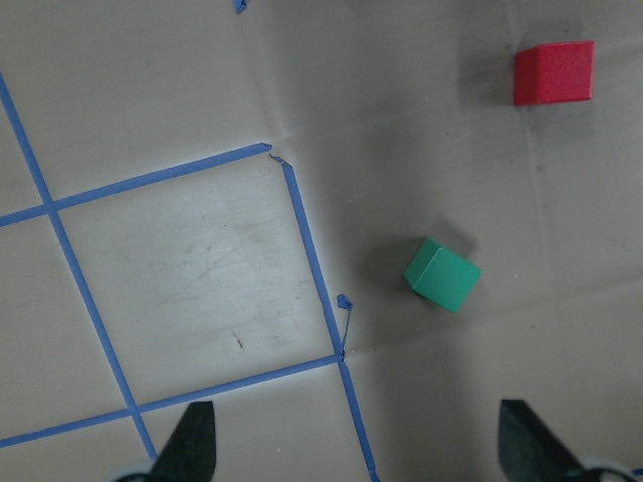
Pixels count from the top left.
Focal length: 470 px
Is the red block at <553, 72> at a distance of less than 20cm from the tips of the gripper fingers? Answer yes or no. No
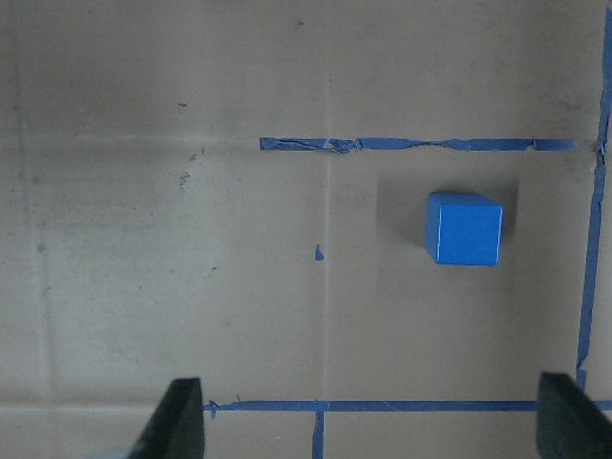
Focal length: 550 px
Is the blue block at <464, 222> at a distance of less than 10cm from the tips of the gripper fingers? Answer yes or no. No
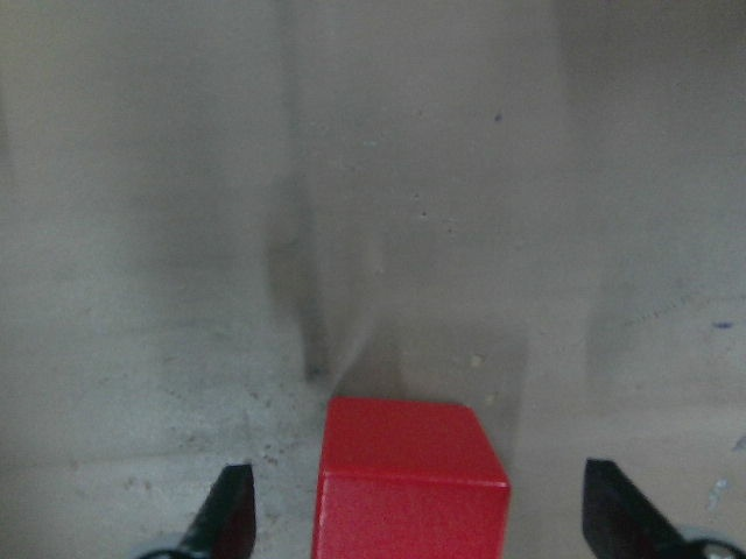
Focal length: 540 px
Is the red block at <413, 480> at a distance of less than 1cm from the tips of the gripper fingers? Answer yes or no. No
